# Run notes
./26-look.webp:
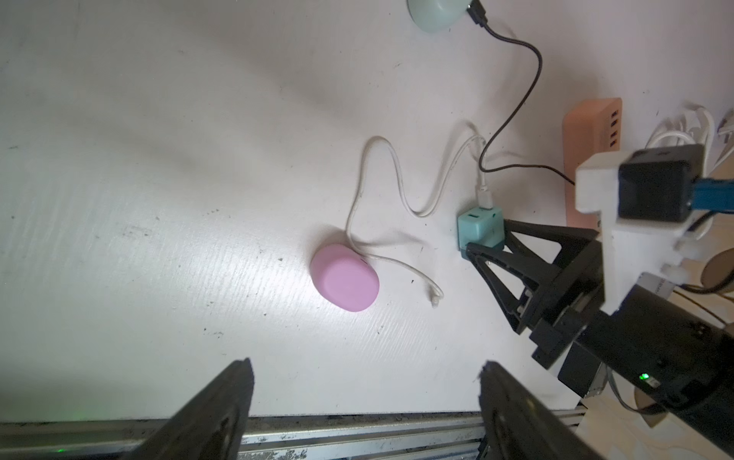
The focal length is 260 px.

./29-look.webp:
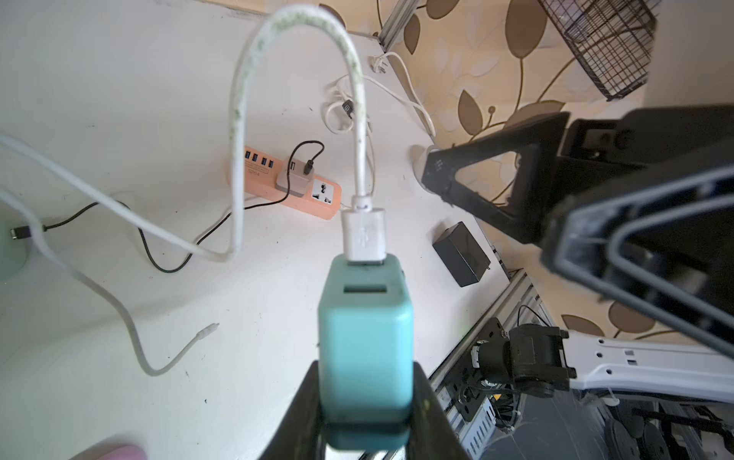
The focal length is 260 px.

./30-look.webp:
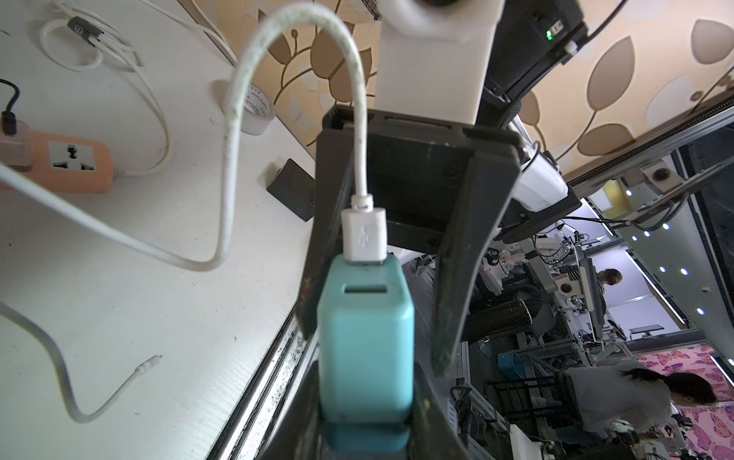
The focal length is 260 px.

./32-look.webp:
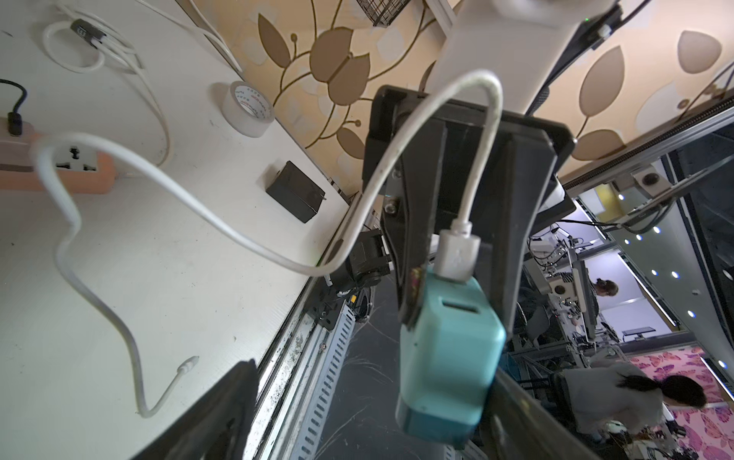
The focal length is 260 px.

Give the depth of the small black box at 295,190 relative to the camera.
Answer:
19.8 inches from the camera.
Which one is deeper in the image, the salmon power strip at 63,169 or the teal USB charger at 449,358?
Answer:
The more distant is the salmon power strip.
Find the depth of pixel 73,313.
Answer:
10.1 inches.
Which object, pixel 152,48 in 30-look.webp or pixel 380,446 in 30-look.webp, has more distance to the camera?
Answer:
The more distant is pixel 152,48 in 30-look.webp.
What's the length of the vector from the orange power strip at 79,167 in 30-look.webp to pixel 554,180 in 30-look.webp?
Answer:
That's roughly 22.8 inches.
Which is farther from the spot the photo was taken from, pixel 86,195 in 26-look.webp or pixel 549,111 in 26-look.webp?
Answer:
That's pixel 549,111 in 26-look.webp.
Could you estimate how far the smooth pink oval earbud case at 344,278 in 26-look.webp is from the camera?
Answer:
7.7 inches.
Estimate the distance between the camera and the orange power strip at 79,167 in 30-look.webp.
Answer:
11.1 inches or so.
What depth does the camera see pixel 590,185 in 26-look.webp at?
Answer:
The camera is 6.0 inches from pixel 590,185 in 26-look.webp.
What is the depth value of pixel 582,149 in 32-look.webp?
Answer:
That's 22.5 inches.
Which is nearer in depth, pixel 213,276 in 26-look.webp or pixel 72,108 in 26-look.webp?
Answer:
Pixel 72,108 in 26-look.webp is the nearer one.
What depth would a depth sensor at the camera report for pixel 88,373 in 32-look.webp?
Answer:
It's about 9.7 inches away.
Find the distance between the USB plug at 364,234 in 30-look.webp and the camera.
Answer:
3.7 inches, roughly.
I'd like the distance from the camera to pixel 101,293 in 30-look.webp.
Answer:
The depth is 10.9 inches.
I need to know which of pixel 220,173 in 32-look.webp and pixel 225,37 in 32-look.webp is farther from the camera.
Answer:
The farther one is pixel 225,37 in 32-look.webp.
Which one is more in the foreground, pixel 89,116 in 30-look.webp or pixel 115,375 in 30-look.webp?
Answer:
Pixel 115,375 in 30-look.webp.
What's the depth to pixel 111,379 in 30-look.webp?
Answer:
About 10.1 inches.
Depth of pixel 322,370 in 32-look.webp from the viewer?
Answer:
I'd say 16.9 inches.
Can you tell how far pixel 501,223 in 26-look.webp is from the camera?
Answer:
Pixel 501,223 in 26-look.webp sits about 10.5 inches away.
